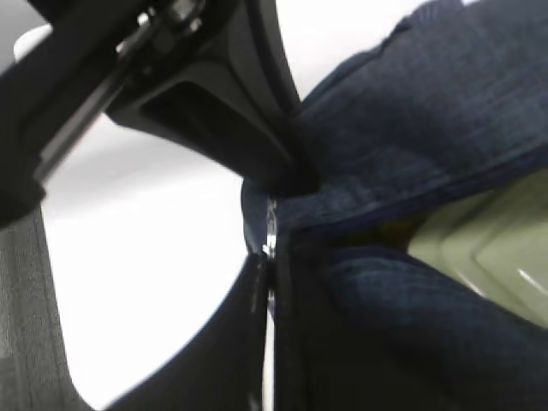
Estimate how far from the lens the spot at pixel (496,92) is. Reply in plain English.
Its depth is about 13.2 centimeters.

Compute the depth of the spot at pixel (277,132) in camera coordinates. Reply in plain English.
It's 14.7 centimeters away.

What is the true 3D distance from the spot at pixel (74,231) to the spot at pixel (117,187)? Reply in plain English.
Straight line: 4.8 centimeters.

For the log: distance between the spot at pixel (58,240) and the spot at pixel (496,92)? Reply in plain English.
Around 31.2 centimeters, point to point.

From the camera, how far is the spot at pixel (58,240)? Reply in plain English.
Close to 32.4 centimeters.

